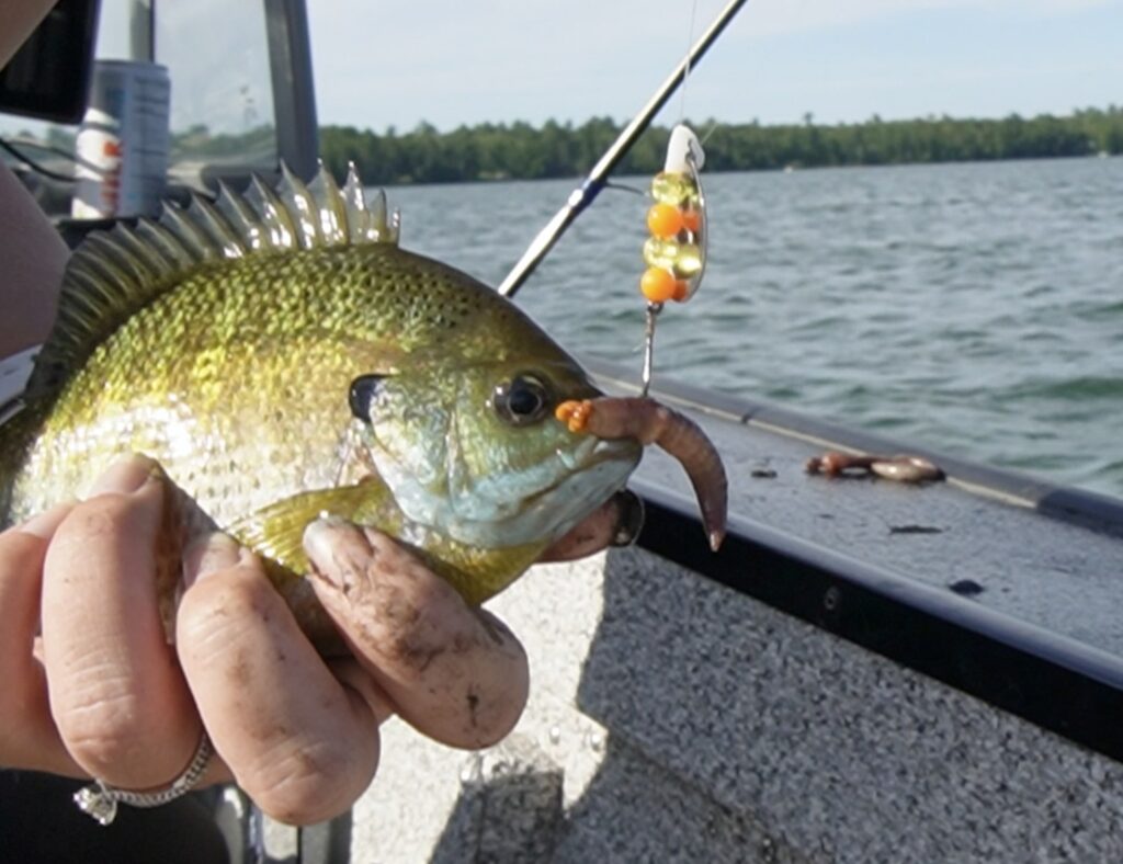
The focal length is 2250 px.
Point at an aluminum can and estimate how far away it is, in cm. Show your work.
Position in the image: (124, 141)
Endpoints: (111, 215), (136, 60)
Size in the image = √((136 − 111)² + (215 − 60)²) = 157 px
True size ≈ 11.8 cm
Distance from the camera = focal length × true size ÷ size in the image = 2250 × 11.8 ÷ 157 = 169.1 cm
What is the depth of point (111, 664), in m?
0.802
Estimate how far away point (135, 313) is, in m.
0.916
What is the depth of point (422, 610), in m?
0.814
